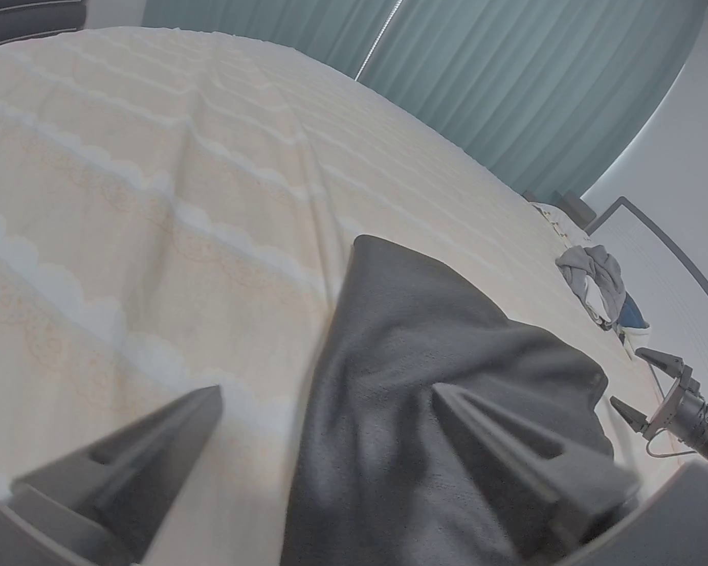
the surface at (260, 73) distance from the surface at (370, 364) - 0.475m
the surface at (257, 41) distance from the surface at (291, 161) - 0.949m
measured distance the surface at (536, 188) to the surface at (104, 142) - 2.109m
farther target (the surface at (260, 73), the surface at (504, 219)) - the surface at (504, 219)
distance camera to the surface at (536, 188) - 1.573m
sensor-to-surface at (370, 364) distance - 0.110m
viewer distance to the surface at (257, 41) - 0.691m
